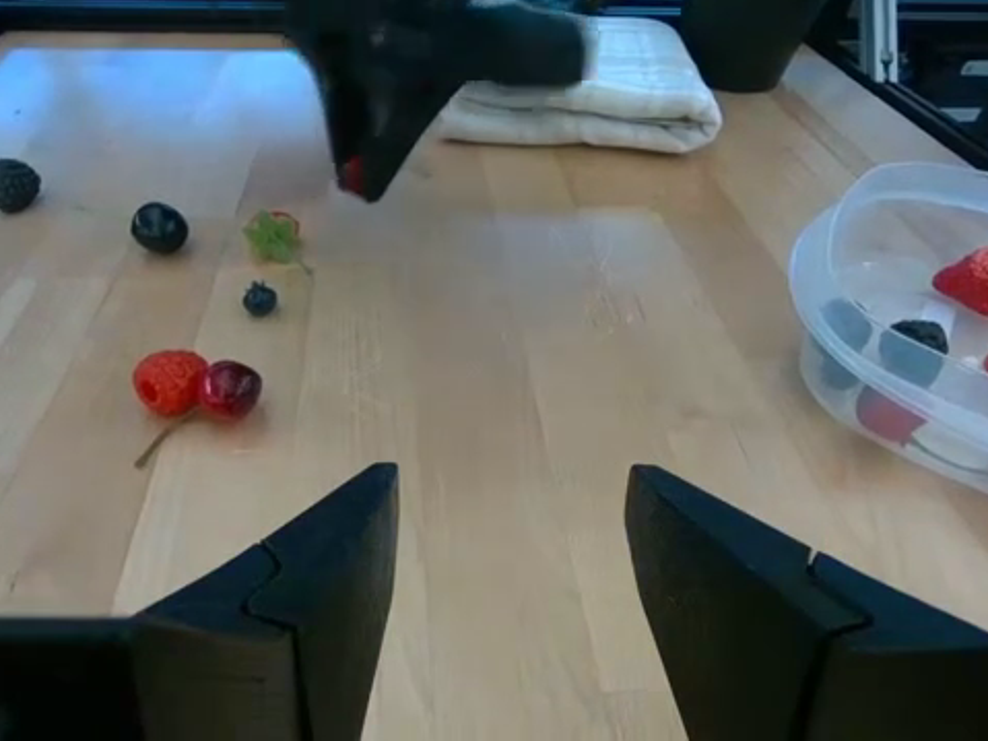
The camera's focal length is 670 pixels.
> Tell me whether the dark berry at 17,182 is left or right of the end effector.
left
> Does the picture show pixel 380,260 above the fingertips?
yes
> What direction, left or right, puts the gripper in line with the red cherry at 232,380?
left
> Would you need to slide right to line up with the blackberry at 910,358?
yes
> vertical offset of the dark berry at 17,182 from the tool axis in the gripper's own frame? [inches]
up: 1.3in
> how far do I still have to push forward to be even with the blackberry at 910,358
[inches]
roughly 4.4in
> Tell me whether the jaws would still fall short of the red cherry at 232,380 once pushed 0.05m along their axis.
yes
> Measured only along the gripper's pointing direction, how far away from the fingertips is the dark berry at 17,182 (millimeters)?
roughly 259mm
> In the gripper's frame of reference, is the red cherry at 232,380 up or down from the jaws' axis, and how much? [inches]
down: 1.1in
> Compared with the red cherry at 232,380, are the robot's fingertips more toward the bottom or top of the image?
bottom
